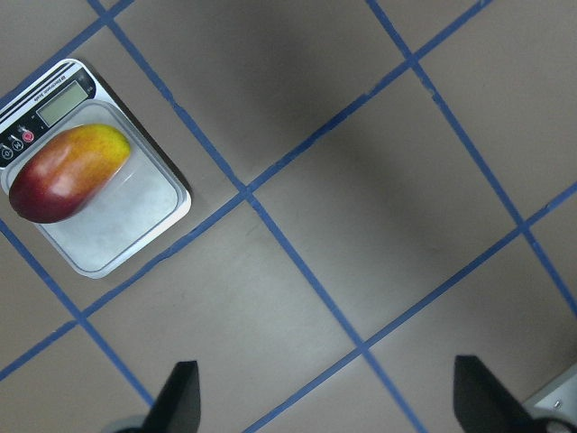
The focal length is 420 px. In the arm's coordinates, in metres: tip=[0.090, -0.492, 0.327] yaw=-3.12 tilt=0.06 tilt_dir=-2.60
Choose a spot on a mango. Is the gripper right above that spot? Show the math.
Mango: pixel (59, 180)
Where the gripper would land: (287, 244)
Offset right in the image ≈ -0.212 m
Offset up in the image ≈ 0.078 m
Image right, in the arm's axes = (cos(yaw), sin(yaw)) = (cos(-3.12), sin(-3.12)) = (-1.000, -0.022)
Image up, in the arm's axes = (-sin(yaw), cos(yaw)) = (0.022, -1.000)
Move = offset right × image right + offset up × image up = -0.212 × (-1.000, -0.022) + 0.078 × (0.022, -1.000) = (0.214, -0.073) m
Target = tip + move = (0.090, -0.492) + (0.214, -0.073) = (0.304, -0.565) m
Length of the move = √(0.214² + (-0.073)²) = 0.226 m
Lined up (within 0.02 m)? 0.226 ≥ 0.02, so no
